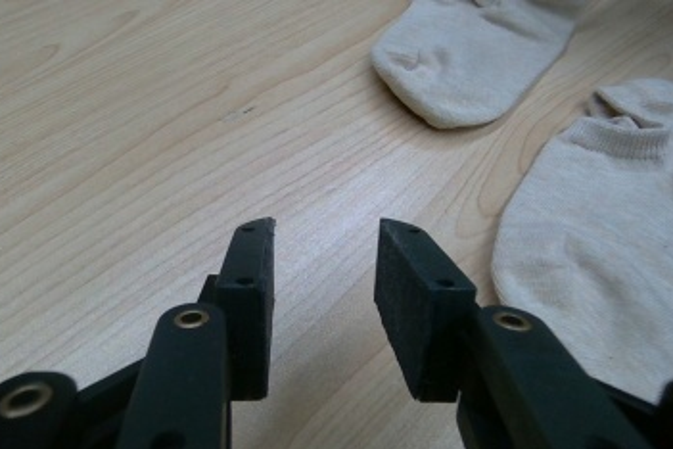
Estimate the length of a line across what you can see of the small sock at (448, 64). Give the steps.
Physical size ≈ 9.1 cm
Opposite edges: (374, 64), (551, 64)
Apparent size = 551 − 374 = 177 px
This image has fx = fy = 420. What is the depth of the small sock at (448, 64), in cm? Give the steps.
Distance = focal length × physical size ÷ apparent size = 420 × 9.1 ÷ 177 = 21.6 cm
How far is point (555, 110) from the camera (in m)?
0.193
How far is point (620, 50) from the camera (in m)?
0.216
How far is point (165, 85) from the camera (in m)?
0.209
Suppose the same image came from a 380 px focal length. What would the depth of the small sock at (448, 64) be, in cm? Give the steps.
Distance = focal length × physical size ÷ apparent size = 380 × 9.1 ÷ 177 = 19.5 cm
